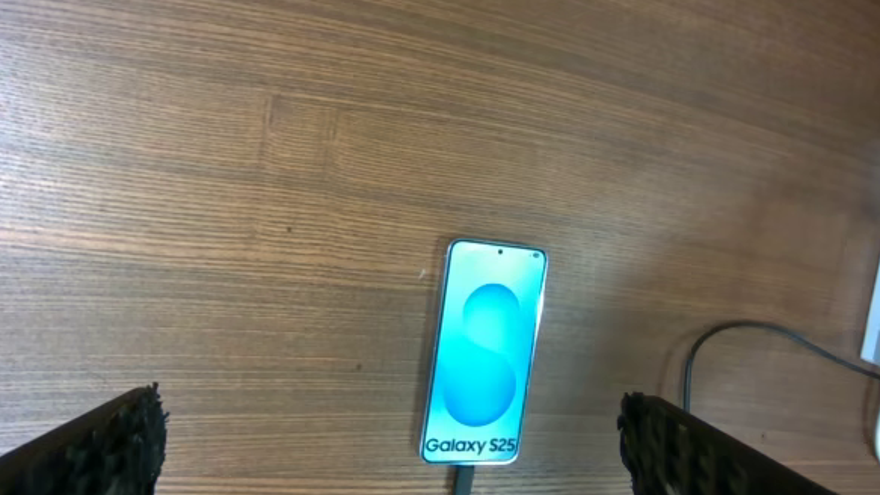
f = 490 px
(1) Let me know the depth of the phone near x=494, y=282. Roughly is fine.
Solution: 12 inches.
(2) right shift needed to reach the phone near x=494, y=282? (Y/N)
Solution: Y.
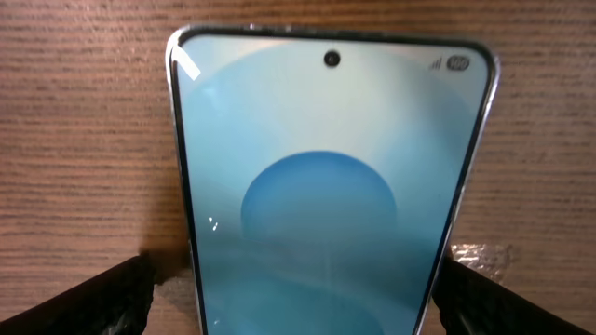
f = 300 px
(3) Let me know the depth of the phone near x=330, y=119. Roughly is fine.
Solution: 3 inches.
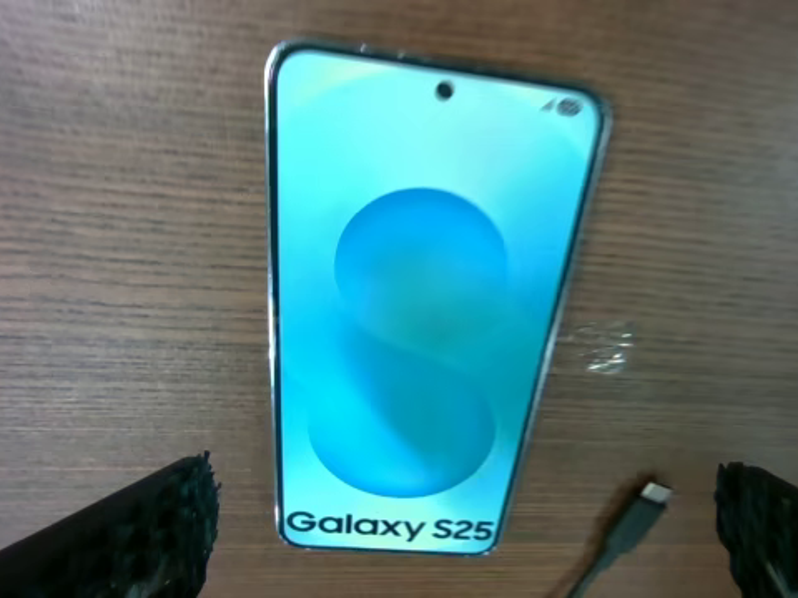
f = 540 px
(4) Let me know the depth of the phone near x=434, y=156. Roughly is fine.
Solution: 5 inches.
